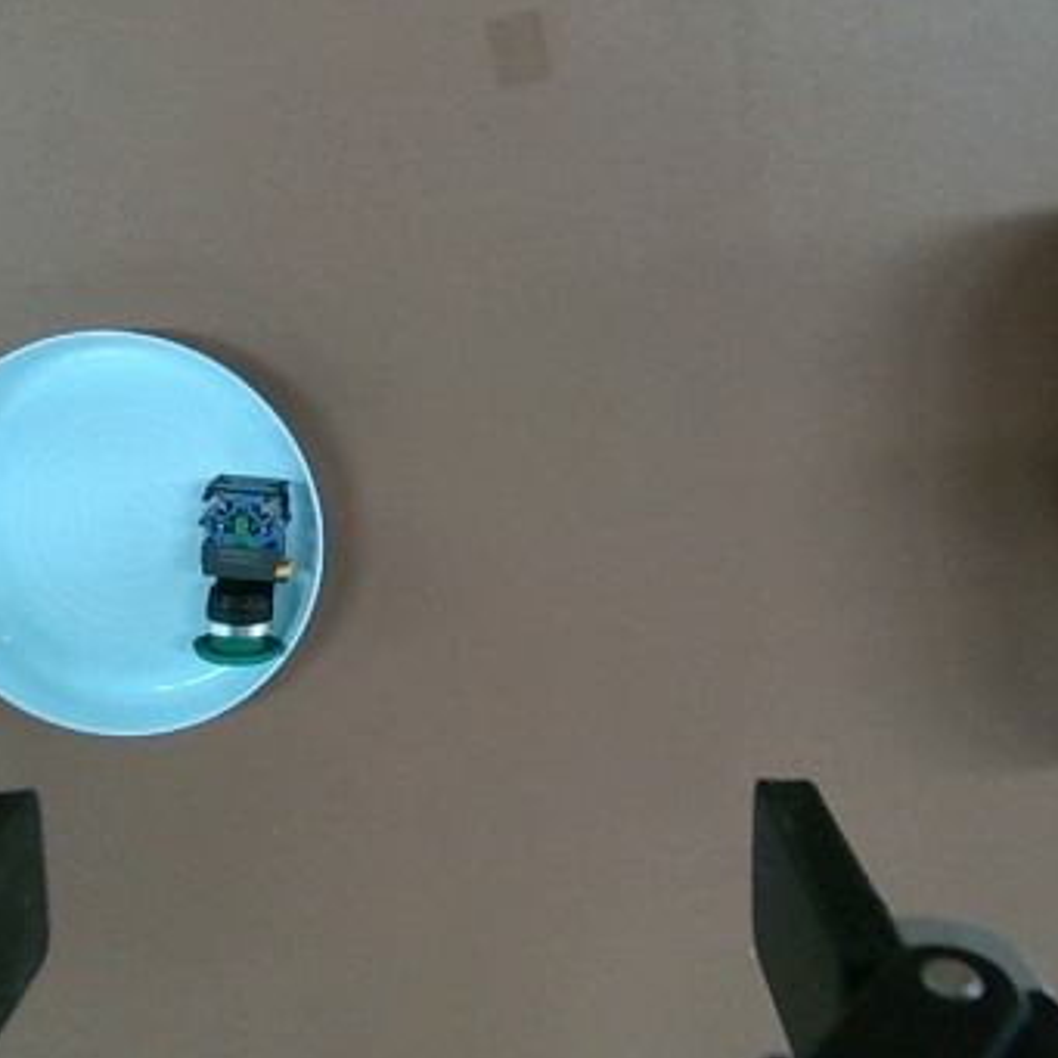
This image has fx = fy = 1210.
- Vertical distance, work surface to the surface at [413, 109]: 0.000 m
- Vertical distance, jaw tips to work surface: 0.374 m
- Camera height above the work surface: 0.527 m
